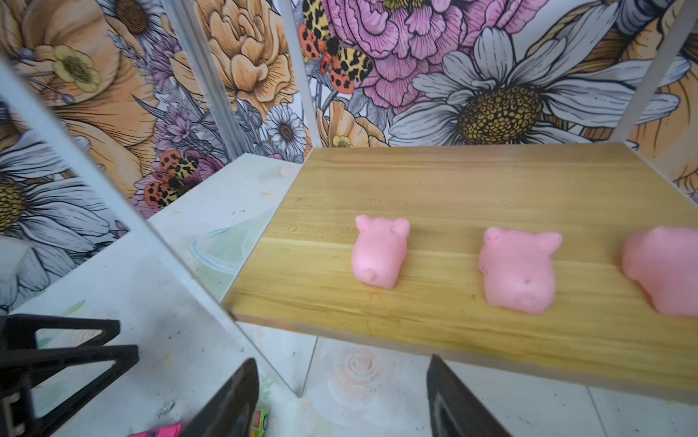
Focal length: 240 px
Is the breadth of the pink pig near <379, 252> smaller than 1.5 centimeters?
No

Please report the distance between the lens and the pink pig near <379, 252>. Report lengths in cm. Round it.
13 centimeters

